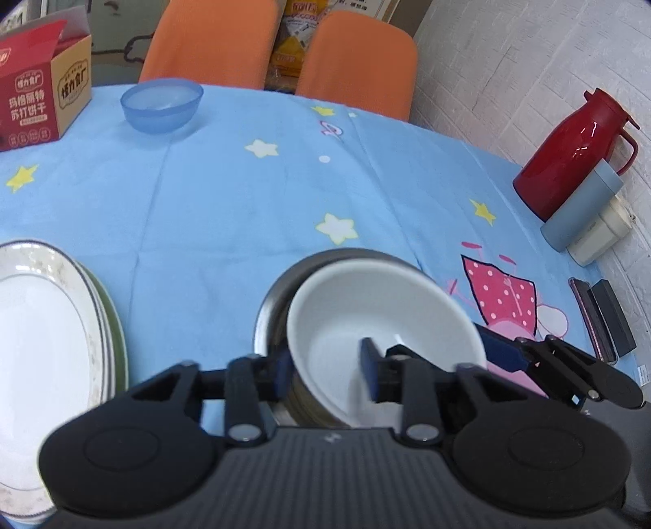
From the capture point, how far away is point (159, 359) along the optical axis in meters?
0.157

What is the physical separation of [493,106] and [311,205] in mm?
747

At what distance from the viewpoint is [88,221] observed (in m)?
0.188

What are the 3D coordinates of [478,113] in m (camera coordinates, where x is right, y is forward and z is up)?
(0.428, 0.748, 0.470)

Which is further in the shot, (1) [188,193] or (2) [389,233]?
(2) [389,233]

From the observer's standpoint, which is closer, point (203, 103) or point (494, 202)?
point (203, 103)

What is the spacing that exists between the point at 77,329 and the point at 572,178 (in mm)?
684

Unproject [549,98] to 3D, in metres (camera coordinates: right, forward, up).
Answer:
(0.520, 0.511, 0.419)

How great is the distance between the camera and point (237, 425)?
6.2 cm

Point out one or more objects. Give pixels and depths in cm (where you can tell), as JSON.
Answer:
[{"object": "blue bowl", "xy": [162, 105]}, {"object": "red thermos", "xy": [570, 155], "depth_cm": 39.7}, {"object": "white bowl", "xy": [383, 322], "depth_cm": 17.7}, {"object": "cream cup", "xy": [598, 236]}, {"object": "grey-blue cup", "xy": [582, 212], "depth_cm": 36.9}, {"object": "steel bowl", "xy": [277, 301]}]

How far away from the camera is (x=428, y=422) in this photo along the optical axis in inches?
2.48

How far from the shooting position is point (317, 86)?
764 mm

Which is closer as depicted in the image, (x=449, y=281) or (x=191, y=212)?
(x=191, y=212)

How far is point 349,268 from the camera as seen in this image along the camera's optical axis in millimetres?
160

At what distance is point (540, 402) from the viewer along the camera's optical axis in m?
0.061

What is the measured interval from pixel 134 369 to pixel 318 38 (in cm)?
89.5

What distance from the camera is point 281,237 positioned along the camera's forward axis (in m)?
0.246

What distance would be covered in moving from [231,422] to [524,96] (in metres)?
0.882
